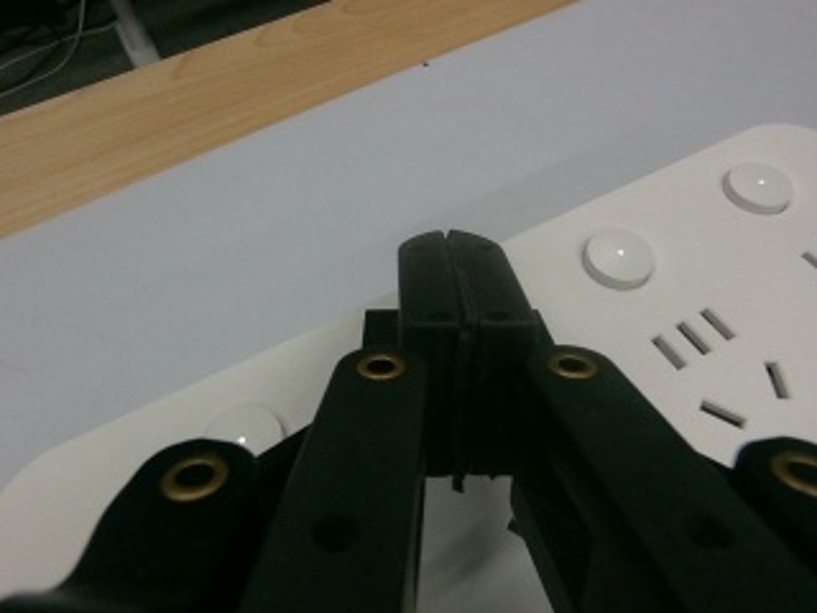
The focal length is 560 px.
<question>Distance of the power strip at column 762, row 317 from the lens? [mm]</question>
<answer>111 mm</answer>
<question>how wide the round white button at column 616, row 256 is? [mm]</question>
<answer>15 mm</answer>
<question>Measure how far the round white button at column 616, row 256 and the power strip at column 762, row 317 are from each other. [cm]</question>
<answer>3.1 cm</answer>
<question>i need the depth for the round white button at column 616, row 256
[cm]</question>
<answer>11.8 cm</answer>
